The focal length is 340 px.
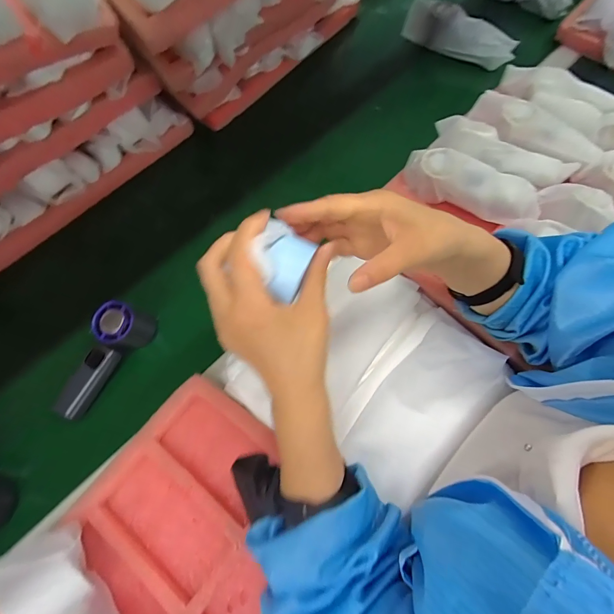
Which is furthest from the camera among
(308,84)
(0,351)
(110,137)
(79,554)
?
(308,84)

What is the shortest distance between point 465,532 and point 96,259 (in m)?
0.719

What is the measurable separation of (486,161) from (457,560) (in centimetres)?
48.0

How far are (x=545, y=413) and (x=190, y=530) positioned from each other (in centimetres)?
36.9

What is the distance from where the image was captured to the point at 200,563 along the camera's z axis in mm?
359

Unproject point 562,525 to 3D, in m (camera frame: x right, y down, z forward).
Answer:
(0.142, 0.122, 0.190)

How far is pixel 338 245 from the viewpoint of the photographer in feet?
1.014

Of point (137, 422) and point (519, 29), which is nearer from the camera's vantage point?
point (137, 422)

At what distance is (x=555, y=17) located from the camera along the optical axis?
720 millimetres

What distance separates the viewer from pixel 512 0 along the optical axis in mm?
740

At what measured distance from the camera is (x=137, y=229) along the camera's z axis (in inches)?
26.27

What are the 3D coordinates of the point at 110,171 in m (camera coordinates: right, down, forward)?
(-0.316, -0.218, 0.548)

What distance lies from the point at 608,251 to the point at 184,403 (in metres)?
0.453

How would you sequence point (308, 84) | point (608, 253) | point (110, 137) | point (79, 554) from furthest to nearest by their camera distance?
point (308, 84)
point (110, 137)
point (79, 554)
point (608, 253)

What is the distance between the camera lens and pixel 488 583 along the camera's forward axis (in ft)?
0.610

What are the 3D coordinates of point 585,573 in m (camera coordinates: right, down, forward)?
(0.127, 0.122, 0.156)

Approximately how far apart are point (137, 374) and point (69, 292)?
0.285m

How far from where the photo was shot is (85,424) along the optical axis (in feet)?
1.542

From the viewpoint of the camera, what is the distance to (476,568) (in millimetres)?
196

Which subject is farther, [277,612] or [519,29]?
[519,29]

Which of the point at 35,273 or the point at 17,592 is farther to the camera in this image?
the point at 35,273

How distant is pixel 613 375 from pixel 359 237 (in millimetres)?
218

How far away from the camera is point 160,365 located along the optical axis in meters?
0.523
